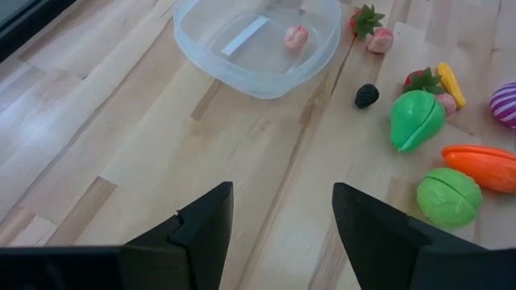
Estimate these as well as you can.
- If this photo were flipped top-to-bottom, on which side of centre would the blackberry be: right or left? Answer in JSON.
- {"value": "right"}
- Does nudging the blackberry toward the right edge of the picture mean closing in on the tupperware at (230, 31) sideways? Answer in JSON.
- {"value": "no"}
